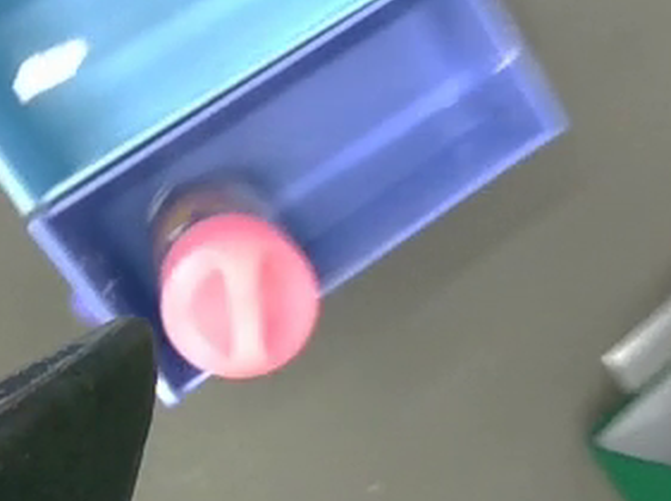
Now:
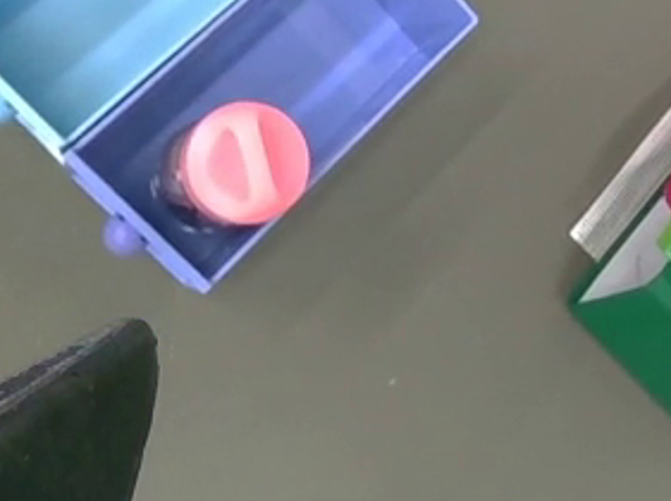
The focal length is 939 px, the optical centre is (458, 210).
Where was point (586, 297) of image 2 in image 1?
[611, 438]
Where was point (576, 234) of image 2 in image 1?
[610, 361]
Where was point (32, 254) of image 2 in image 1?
out of view
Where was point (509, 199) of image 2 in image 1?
[548, 307]
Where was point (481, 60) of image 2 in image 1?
[550, 143]
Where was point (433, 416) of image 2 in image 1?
out of view
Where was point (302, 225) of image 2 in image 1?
hidden
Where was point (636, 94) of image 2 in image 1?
out of view
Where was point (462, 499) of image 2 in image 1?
out of view
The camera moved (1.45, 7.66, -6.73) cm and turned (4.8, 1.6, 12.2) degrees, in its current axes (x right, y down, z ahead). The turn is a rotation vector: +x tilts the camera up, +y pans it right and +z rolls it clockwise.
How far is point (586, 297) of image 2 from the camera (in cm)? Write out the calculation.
In image 1: (611, 438)
Lens distortion: small
Without the rotation = (611, 438) rotated by (-4.8, -1.6, -12.2) degrees = (641, 485)
Shift in y = 485 - 297 = 188 px
Pixels from centre = 485 - 210 = 275 px
Depth = (focal length × move down - pixels from centre × move ahead) / shift = (939 × 7.66 - 275 × (-6.73)) / 188 = (7192.74 - (-1850.75)) / 188 = 9043.49 / 188 = 48.1 cm
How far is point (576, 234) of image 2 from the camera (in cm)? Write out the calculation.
In image 1: (610, 361)
Lens distortion: small
Without the rotation = (610, 361) rotated by (-4.8, -1.6, -12.2) degrees = (623, 408)
Shift in y = 408 - 234 = 174 px
Pixels from centre = 408 - 210 = 198 px
Depth = (focal length × move down - pixels from centre × move ahead) / shift = (939 × 7.66 - 198 × (-6.73)) / 174 = (7192.74 - (-1332.54)) / 174 = 8525.28 / 174 = 49.0 cm
